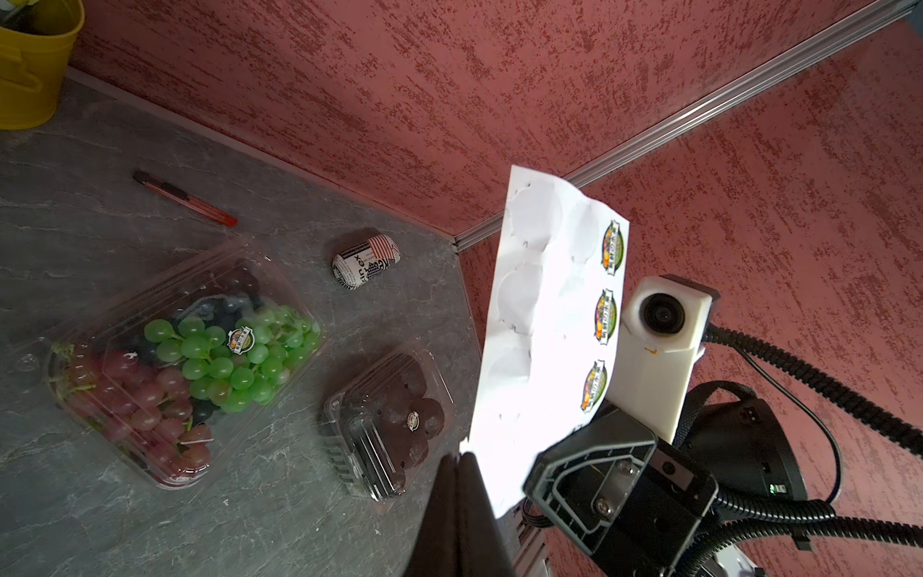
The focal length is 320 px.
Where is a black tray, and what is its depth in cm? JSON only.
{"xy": [395, 425], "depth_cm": 42.1}
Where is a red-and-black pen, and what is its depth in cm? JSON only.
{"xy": [184, 200], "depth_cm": 37.7}
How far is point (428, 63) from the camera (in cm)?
44.2
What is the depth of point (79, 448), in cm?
26.0
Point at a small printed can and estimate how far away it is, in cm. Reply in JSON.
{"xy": [365, 258], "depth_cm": 55.3}
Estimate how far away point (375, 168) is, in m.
0.612
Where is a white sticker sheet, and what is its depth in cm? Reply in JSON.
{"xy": [544, 319], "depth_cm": 11.6}
